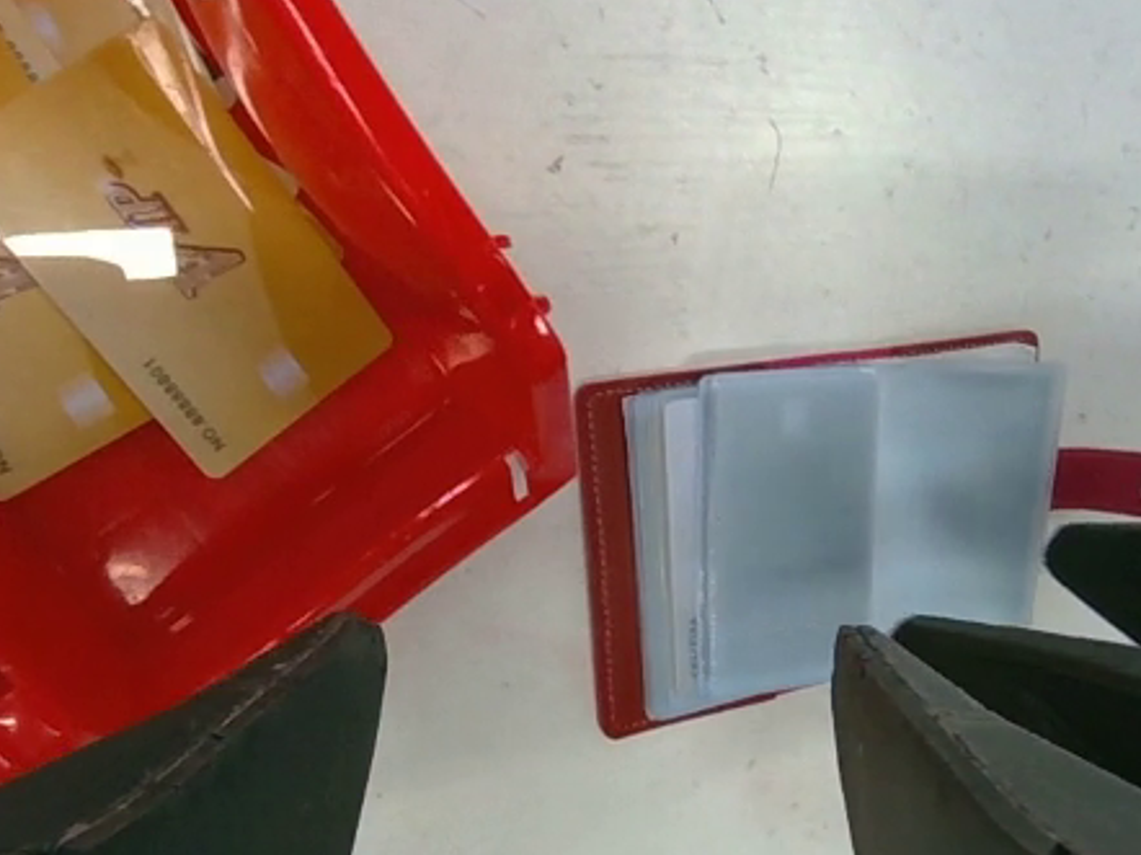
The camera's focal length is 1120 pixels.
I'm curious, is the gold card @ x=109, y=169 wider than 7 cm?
No.
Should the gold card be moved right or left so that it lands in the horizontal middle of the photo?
Right.
